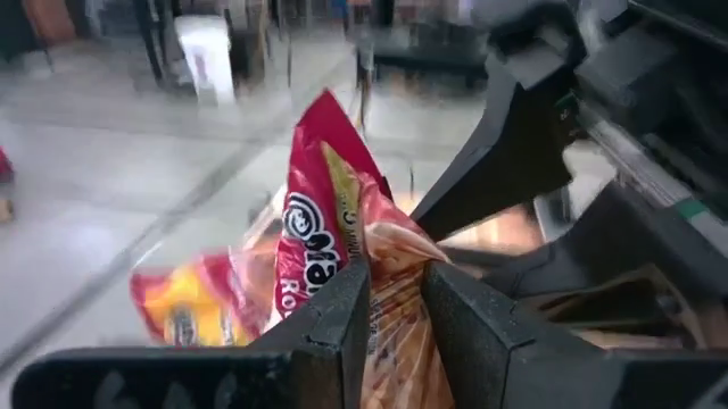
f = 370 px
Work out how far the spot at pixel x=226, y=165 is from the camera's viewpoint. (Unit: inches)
91.4
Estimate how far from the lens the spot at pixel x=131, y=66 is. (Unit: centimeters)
380.6
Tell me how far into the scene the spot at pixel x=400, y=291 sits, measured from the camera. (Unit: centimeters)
10.5
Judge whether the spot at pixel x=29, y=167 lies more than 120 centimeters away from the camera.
yes
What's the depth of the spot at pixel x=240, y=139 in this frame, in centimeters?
262.1
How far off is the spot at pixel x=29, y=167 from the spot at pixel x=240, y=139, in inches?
48.9
